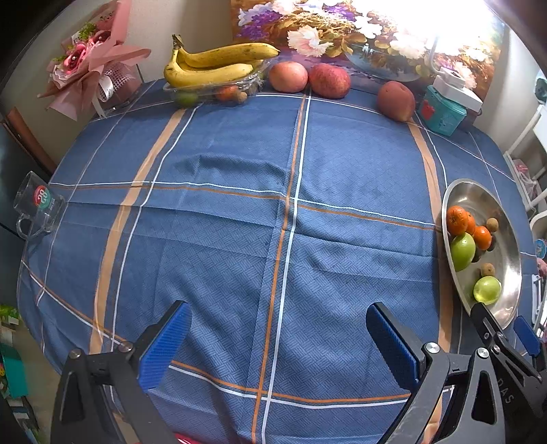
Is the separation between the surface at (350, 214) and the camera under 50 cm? Yes.
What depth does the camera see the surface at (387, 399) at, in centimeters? 15.3 cm.
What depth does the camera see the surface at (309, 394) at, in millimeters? 161 mm.
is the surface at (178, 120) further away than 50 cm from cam No.
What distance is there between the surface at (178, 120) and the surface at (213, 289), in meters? 0.310 m.
